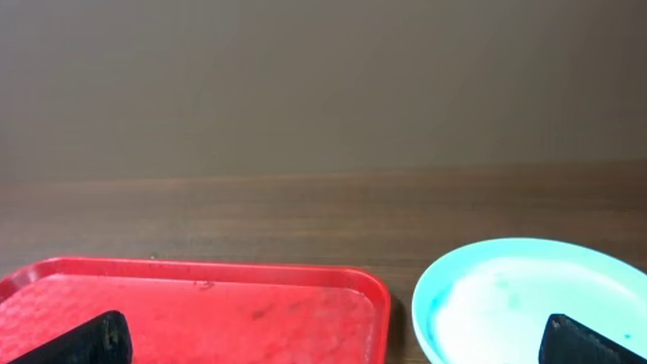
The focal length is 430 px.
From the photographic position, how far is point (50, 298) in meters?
0.442

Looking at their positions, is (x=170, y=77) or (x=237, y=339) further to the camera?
(x=170, y=77)

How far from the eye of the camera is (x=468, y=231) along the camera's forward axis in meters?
0.463

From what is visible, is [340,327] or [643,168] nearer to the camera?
[340,327]

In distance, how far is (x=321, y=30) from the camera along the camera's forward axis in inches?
21.88

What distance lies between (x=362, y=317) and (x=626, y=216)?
1.033ft

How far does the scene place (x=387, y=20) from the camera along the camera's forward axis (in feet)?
1.752

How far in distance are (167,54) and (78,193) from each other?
0.280 meters

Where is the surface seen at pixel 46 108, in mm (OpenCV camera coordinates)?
(-444, -118, 694)

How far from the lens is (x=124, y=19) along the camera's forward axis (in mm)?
600

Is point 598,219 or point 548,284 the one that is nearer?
point 548,284

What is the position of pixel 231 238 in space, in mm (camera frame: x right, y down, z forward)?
(-108, 66, 510)

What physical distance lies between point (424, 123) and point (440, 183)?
8.7 cm

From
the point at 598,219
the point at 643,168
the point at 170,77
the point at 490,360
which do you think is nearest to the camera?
the point at 490,360

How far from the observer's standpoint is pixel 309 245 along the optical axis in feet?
1.558

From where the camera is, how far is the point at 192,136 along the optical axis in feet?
2.181

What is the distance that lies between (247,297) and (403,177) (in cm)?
29.5

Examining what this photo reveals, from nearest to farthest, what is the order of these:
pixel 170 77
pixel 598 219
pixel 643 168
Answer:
pixel 598 219
pixel 643 168
pixel 170 77

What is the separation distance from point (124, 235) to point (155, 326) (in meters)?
0.206

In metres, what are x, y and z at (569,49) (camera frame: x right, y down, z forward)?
(0.301, -0.162, 0.509)

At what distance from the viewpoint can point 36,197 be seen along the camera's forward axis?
0.707 metres

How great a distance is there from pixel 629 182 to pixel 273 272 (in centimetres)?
44.0

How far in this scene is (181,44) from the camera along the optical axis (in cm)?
60.1
